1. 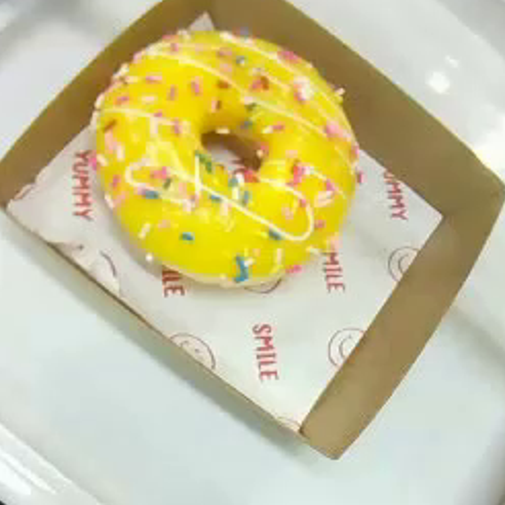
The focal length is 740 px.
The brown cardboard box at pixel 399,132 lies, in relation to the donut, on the right side of it in the image.
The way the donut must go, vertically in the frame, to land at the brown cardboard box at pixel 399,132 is up.
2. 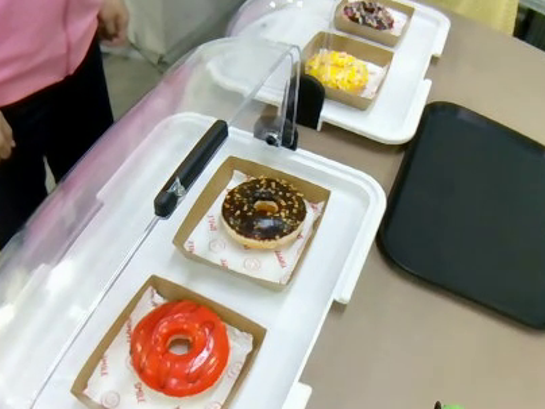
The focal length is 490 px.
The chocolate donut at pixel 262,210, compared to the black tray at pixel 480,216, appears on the left side in the image.
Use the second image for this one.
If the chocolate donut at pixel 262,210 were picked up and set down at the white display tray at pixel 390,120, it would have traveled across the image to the right.
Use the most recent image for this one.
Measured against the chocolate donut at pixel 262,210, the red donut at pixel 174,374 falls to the left in the image.
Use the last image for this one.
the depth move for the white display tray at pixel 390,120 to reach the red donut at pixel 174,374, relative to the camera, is closer
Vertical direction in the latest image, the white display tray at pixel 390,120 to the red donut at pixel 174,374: down.
